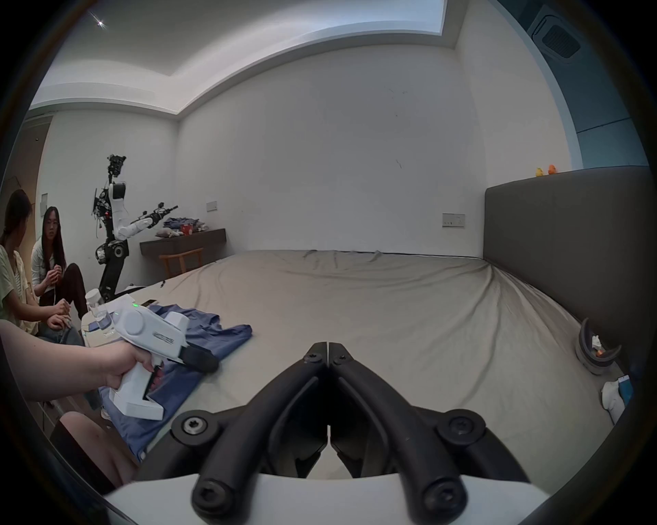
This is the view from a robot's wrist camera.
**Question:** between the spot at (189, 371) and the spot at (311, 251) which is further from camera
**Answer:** The spot at (311, 251), by depth.

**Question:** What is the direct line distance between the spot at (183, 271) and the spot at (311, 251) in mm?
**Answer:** Just about 1085mm.

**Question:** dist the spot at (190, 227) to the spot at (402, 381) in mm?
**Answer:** My estimate is 1863mm.

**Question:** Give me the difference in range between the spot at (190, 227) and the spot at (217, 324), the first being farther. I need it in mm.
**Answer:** Around 948mm, I think.

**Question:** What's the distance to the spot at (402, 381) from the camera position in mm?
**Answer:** 299mm or so.

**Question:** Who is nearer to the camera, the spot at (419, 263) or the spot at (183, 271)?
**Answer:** The spot at (419, 263), it seems.

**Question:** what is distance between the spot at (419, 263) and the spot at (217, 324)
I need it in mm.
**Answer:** About 1027mm.

